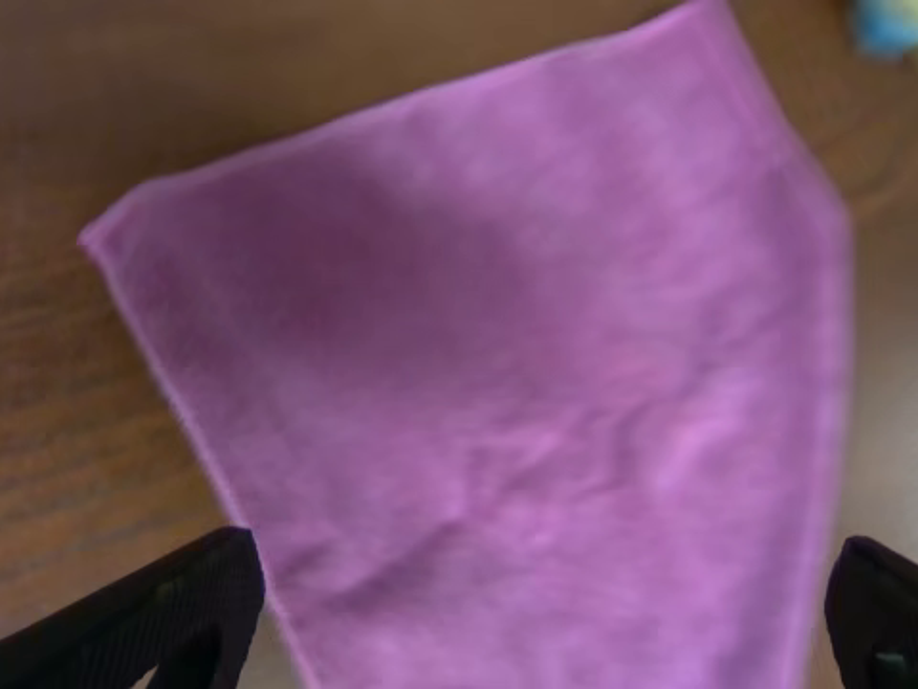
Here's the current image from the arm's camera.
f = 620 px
how much distance between gripper fingers and the purple cloth at (486, 299)
Use a full sentence.
Measured from the fingertips, the purple cloth at (486, 299) is 15.9 centimeters away.
